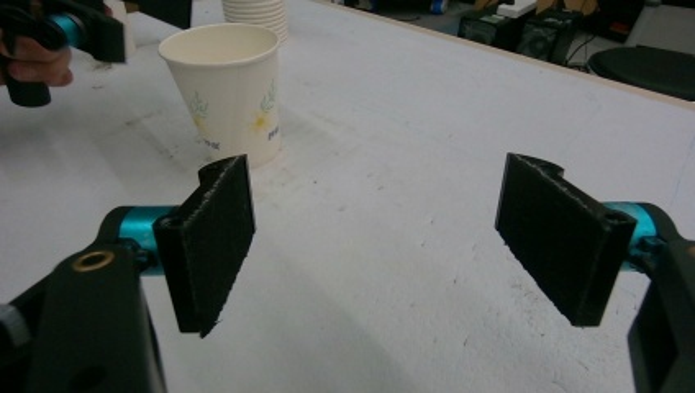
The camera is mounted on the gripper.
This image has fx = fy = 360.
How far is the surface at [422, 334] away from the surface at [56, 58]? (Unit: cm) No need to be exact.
30
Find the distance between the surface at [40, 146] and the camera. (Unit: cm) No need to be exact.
28
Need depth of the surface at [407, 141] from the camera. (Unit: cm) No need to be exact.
28
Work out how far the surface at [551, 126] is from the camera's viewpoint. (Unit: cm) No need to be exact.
30
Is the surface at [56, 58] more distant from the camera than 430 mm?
no
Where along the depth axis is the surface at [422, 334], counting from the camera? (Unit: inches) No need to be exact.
6
